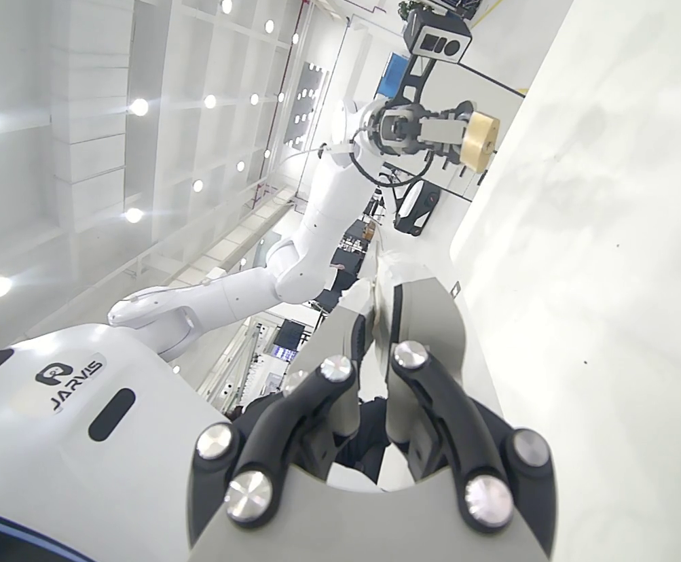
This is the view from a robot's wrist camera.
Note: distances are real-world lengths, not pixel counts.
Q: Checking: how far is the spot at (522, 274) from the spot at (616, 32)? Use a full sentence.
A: The vector from the spot at (522, 274) to the spot at (616, 32) has a length of 310 mm.
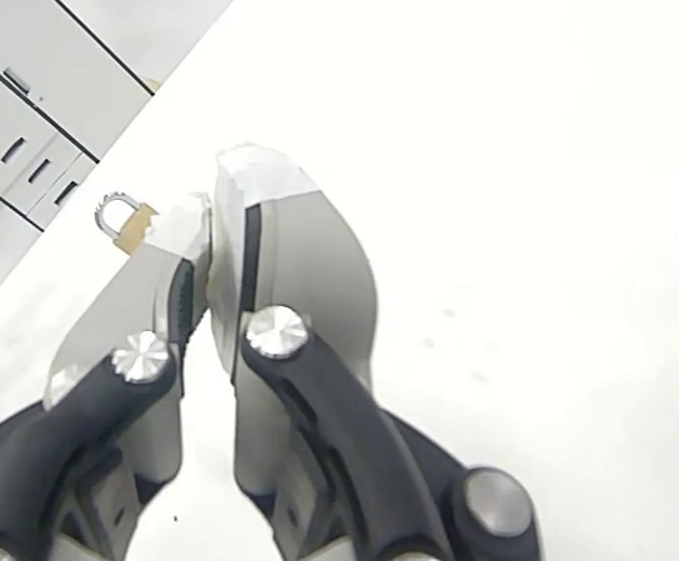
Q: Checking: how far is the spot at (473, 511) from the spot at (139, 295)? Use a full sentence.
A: The vector from the spot at (473, 511) to the spot at (139, 295) has a length of 53 mm.
